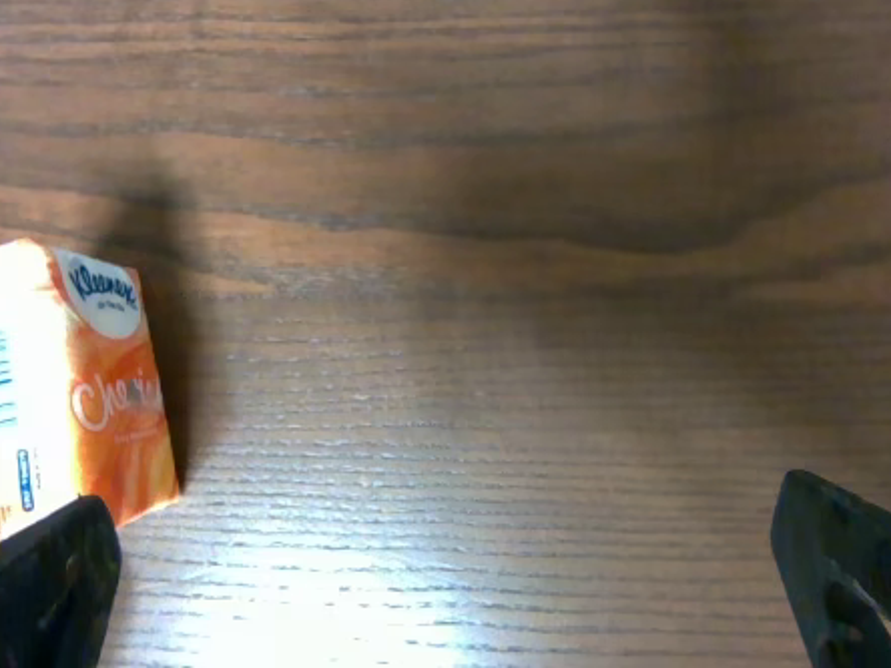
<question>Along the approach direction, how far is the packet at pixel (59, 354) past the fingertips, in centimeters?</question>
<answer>6.3 centimeters</answer>
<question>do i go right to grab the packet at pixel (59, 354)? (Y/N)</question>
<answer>N</answer>
